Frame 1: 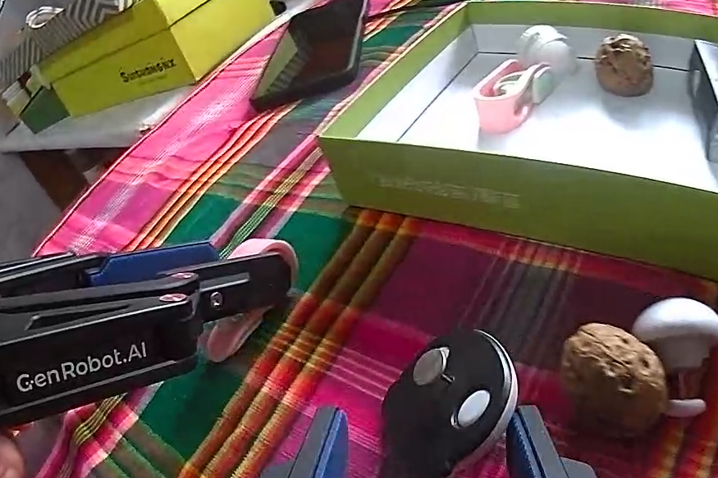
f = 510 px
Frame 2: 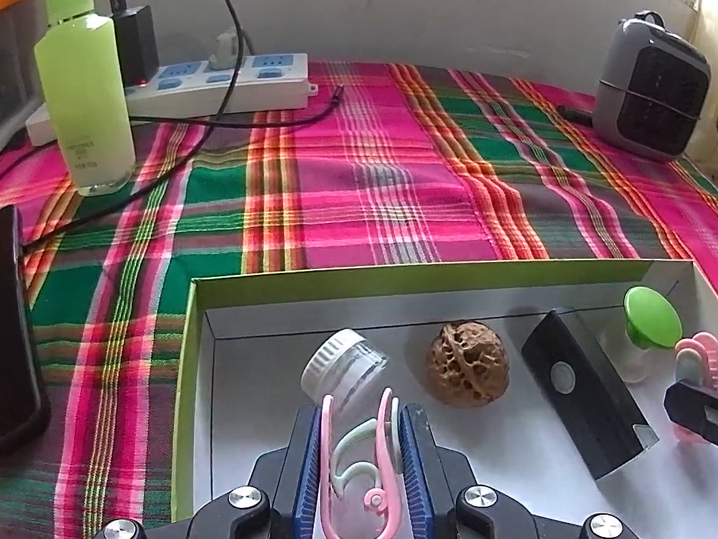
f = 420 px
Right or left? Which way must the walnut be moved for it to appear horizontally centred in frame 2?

left

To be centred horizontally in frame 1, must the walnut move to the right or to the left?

left

